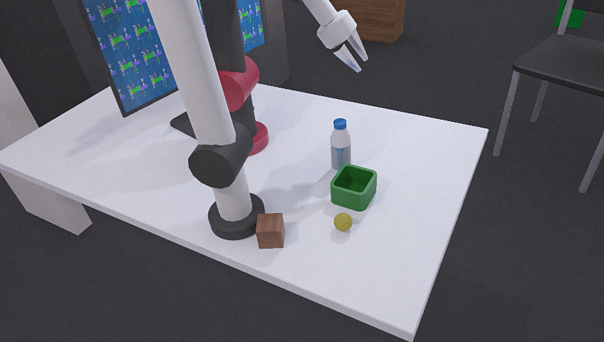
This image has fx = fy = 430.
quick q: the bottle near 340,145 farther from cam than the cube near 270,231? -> yes
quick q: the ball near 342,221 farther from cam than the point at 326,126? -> no
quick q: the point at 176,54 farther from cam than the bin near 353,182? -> no
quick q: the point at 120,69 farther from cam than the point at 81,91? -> no
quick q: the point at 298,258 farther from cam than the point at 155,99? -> no
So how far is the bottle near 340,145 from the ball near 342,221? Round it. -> approximately 20 cm
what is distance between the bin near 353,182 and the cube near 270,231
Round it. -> approximately 27 cm
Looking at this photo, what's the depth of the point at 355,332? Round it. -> approximately 138 cm
